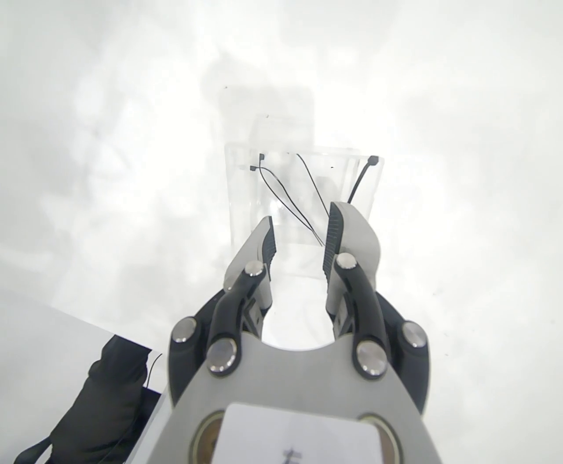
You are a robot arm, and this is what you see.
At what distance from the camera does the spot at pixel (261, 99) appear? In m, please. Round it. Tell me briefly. About 0.14 meters.
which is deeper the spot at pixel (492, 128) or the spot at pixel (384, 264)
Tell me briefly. Looks like the spot at pixel (384, 264).
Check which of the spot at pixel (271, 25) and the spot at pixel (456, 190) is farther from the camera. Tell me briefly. the spot at pixel (456, 190)
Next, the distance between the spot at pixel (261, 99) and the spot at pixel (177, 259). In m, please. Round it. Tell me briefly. The distance is about 0.17 meters.
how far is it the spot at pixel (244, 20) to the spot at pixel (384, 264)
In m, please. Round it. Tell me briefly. Roughly 0.22 meters.
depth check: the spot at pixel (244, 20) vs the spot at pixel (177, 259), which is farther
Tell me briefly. The spot at pixel (177, 259) lies farther out.
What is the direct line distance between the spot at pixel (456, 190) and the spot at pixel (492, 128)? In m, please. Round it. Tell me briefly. It comes to 0.05 meters.
